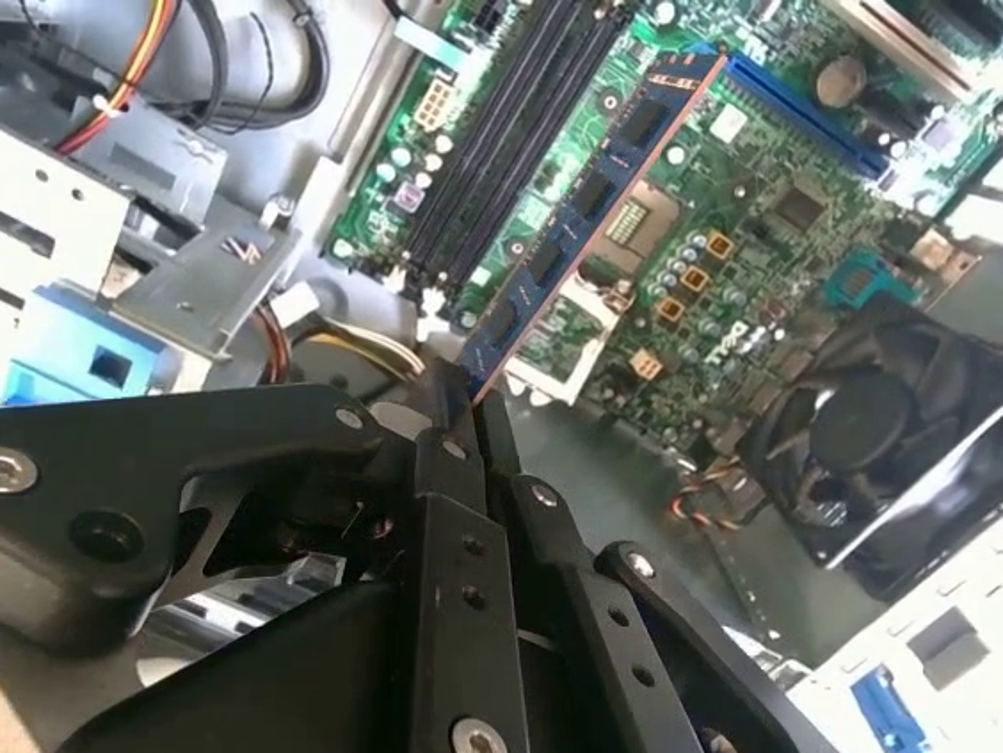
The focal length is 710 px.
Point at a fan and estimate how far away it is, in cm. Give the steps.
Position in the image: (888, 438)
Edge pixels: (799, 536), (987, 348)
Size in pixels = √((987 − 799)² + (536 − 348)²) = 266 px
Actual size ≈ 9.2 cm
Distance from the camera = focal length × actual size / size in pixels = 710 × 9.2 / 266 = 24.6 cm
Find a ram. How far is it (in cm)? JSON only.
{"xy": [584, 223], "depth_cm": 14.5}
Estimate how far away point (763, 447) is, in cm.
31.9
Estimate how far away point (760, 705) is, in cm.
9.0
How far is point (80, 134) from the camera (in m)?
0.275
